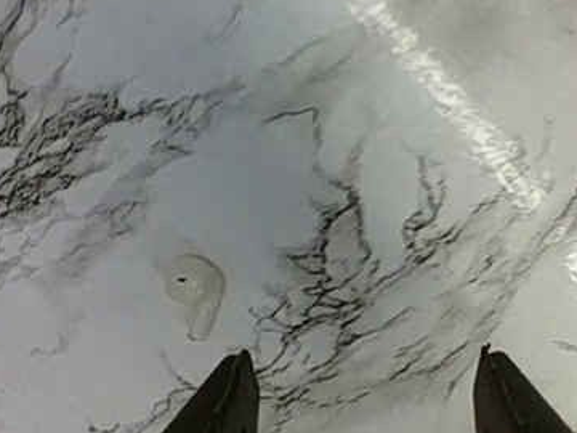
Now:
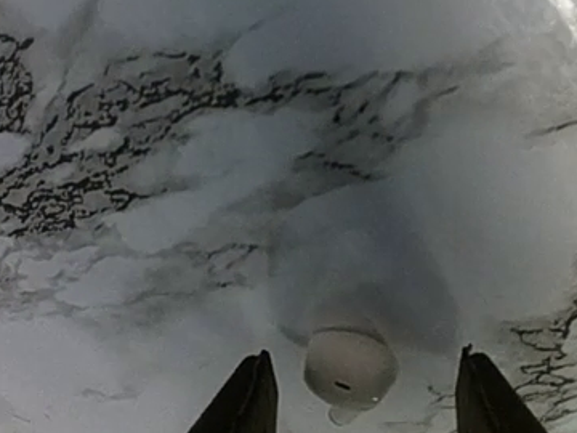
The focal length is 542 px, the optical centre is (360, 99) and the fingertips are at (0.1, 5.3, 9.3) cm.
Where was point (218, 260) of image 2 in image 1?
[117, 215]
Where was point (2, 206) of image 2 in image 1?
out of view
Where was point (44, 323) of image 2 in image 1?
[10, 288]
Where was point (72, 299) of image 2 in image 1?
[32, 261]
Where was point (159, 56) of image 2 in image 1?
[89, 97]
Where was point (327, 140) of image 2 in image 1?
[166, 134]
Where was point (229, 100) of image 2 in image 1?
[121, 116]
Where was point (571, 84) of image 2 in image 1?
[277, 93]
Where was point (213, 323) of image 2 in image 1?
[115, 263]
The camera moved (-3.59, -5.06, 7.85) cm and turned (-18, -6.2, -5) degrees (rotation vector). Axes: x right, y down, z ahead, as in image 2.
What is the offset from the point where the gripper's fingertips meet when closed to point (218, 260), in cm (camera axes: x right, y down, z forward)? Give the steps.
Match in image 1: (117, 215)
Lens distortion: significant, but it mostly cancels in the depth
Corrected for the turn = (117, 215) rotated by (18, 6.2, 5) degrees = (186, 24)
Disparity in y = 24 - 260 = -236 px
Pixels from centre = 24 - 99 = -75 px
Depth = (focal length * move down - pixels from centre * move ahead) / disparity = (542 * (-5.06) - (-75) * 7.85) / (-236) = (-2742.52 - (-588.75)) / (-236) = -2153.77 / (-236) = 9.1 cm
Right of the camera: about -2.5 cm
Down from the camera: about 2.9 cm
Offset = (right, down, depth) - fingertips = (-2.5, 2.9, 9.1) - (0.1, 5.3, 9.3) = (-2.6, -2.4, -0.2) cm
Between the fingers? no
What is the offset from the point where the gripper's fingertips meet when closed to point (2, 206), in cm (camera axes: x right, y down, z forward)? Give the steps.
Match in image 1: out of view, so can't triangulate
Depth by eye: about 9.4 cm
Right of the camera: about -7.4 cm
Down from the camera: about 2.2 cm
Offset = (right, down, depth) - fingertips = (-7.4, 2.2, 9.4) - (0.1, 5.3, 9.3) = (-7.5, -3.1, 0.1) cm
Between the fingers? no
